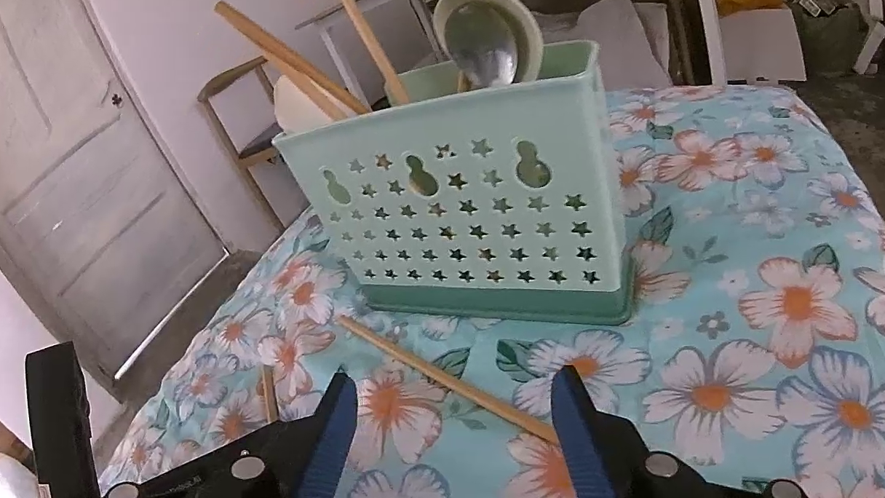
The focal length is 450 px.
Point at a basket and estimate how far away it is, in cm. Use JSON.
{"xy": [482, 202], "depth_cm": 21.9}
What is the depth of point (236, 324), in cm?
34.4
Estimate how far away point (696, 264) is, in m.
0.232
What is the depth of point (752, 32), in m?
1.189
